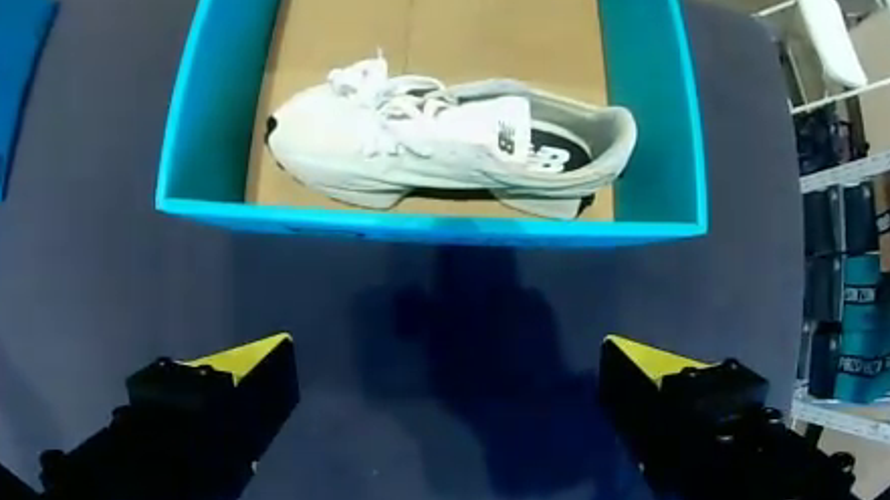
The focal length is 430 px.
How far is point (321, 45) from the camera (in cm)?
39.6
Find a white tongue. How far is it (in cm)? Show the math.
Pixel: (495, 126)
Endpoints: (438, 129), (529, 129)
Size in the image = 529 - 438 = 91 px
True size ≈ 6.3 cm
Distance from the camera = focal length · true size / size in the image = 430 · 6.3 / 91 = 29.8 cm
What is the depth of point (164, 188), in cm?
22.7
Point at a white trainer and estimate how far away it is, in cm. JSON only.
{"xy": [370, 136], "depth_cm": 29.9}
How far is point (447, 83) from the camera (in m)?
0.402
